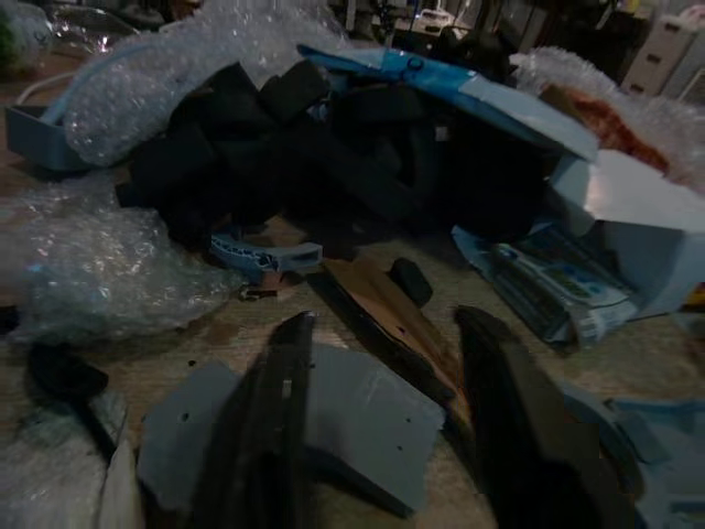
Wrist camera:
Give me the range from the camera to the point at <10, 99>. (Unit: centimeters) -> Roughly 35.2 cm.
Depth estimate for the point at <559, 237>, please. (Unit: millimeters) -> I'd say 298 mm.
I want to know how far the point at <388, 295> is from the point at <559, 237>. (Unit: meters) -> My estimate is 0.138 m.
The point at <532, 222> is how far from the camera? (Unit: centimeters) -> About 30.2 cm.
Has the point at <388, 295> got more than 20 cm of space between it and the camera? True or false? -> true
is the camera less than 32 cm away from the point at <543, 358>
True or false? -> true
